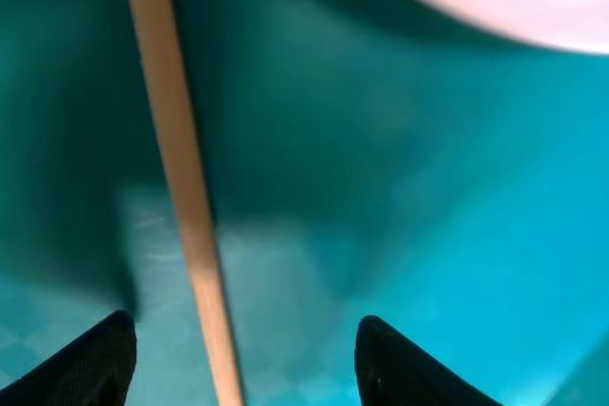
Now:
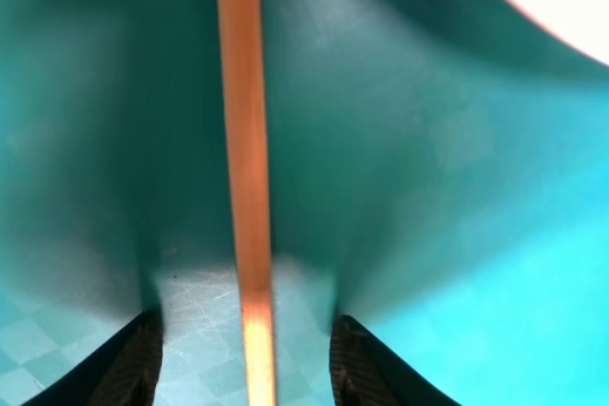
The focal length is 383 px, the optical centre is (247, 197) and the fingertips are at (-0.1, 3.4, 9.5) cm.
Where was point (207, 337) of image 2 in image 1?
[175, 312]
